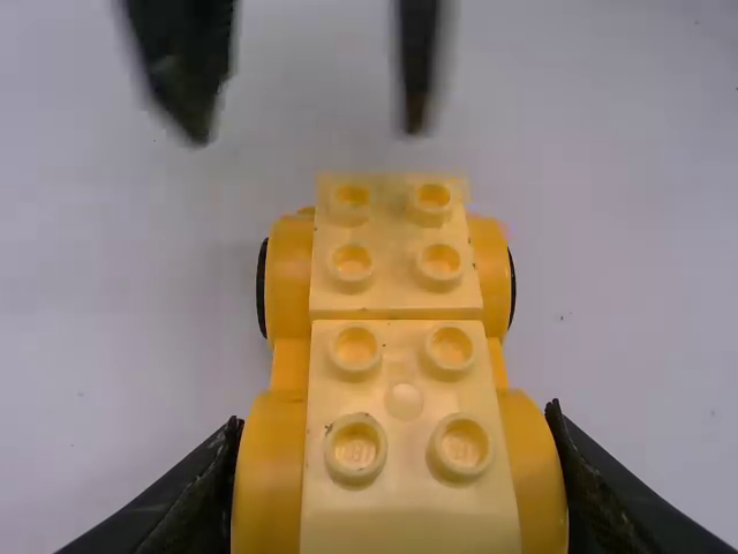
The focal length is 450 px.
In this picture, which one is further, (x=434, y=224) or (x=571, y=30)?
(x=571, y=30)

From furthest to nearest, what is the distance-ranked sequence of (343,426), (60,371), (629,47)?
(629,47) > (60,371) > (343,426)

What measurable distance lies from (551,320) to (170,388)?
0.352ft

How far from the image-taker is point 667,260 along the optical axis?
0.481ft

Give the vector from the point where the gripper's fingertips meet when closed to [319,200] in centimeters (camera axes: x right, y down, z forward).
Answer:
(-1.4, -5.2, 0.6)

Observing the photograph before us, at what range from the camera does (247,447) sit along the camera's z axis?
0.075 meters

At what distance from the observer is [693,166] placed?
0.175m

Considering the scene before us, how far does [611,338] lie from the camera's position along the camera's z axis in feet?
0.423

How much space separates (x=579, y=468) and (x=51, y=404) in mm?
121

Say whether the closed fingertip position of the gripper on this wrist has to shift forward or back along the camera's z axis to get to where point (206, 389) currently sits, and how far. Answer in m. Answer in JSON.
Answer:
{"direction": "forward", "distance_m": 0.021}

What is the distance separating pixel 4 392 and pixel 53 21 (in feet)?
0.664

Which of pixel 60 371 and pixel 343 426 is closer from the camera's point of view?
pixel 343 426

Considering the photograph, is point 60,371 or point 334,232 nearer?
point 334,232

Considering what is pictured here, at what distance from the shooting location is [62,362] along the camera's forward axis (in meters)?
0.119

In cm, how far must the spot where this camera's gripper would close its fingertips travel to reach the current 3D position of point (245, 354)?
4.8

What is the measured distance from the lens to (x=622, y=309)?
0.135 meters

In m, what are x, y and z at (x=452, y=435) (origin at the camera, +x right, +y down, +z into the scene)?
(0.012, 0.024, 0.071)

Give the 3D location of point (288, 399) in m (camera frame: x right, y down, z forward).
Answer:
(-0.016, 0.022, 0.082)

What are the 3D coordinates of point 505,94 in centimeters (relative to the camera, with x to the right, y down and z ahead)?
(5.6, -8.3, 19.8)

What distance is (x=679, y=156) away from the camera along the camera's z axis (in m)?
0.178

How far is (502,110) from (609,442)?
0.454ft

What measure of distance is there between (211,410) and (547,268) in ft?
0.350

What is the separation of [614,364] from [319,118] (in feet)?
0.458

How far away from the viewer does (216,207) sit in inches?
6.02

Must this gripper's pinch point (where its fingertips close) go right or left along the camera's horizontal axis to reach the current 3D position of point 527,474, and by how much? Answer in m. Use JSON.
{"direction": "right", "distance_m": 0.023}

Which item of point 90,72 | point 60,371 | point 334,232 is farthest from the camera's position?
point 90,72

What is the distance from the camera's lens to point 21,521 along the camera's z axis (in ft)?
0.320
